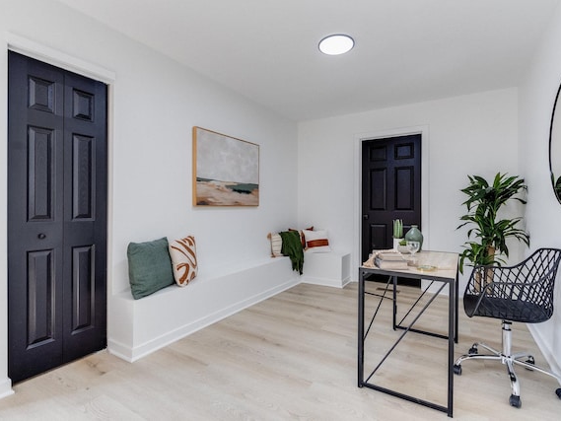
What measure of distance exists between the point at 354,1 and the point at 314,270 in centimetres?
328

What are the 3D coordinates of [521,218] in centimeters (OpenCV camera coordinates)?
(254, 8, 316)

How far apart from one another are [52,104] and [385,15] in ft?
7.78

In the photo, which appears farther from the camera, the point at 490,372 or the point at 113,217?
the point at 113,217

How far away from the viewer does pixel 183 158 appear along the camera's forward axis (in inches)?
119

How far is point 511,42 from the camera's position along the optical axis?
2.51 metres

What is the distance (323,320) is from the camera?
9.76 ft

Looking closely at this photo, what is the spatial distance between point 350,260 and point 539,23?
10.6 feet

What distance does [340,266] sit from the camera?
4205 millimetres

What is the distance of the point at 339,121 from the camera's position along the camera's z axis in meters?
4.57

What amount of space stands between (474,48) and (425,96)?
3.68 ft

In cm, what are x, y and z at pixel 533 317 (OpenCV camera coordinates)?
(148, 63, 175)

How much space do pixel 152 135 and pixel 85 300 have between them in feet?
4.66

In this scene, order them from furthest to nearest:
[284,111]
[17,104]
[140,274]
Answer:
[284,111] > [140,274] > [17,104]

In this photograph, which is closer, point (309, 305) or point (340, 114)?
point (309, 305)

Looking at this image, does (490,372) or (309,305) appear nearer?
(490,372)

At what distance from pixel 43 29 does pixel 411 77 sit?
3.16 meters

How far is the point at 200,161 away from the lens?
3.18 m

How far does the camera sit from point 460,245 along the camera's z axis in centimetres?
373

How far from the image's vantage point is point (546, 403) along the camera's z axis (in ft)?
5.51

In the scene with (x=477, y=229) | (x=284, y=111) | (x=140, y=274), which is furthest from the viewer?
(x=284, y=111)

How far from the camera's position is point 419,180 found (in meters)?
4.05

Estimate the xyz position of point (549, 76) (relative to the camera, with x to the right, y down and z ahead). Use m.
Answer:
(2.04, -1.01, 2.26)
